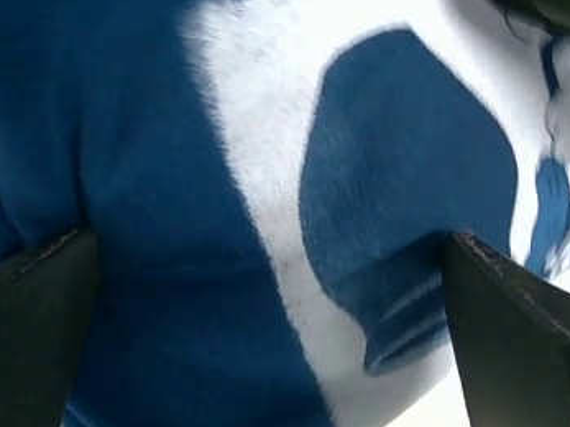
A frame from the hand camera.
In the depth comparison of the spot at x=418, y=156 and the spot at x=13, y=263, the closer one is the spot at x=13, y=263.
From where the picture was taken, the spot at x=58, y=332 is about 5.1 in away.
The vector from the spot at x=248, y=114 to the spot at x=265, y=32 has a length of 0.7 in.
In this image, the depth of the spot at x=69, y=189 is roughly 5.1 in.
